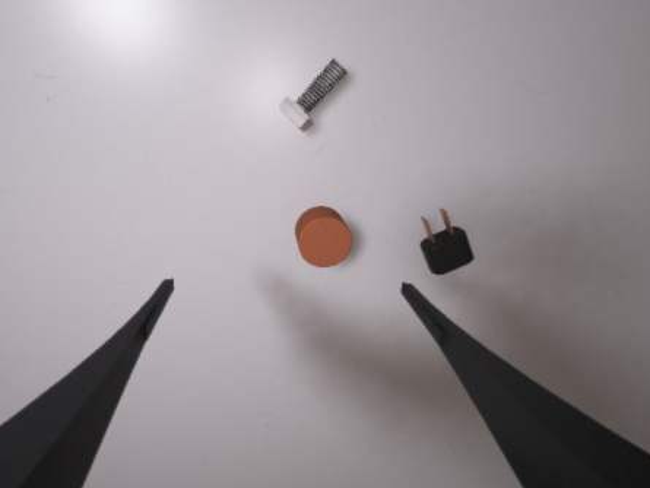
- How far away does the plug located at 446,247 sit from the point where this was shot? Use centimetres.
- 25.2 cm.
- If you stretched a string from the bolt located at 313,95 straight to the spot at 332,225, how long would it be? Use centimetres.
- 7.4 cm.
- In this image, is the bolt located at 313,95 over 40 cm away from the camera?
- Nope.
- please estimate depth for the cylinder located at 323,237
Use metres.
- 0.226 m.
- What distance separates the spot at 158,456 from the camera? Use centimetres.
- 30.8 cm.
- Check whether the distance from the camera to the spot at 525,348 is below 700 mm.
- Yep.
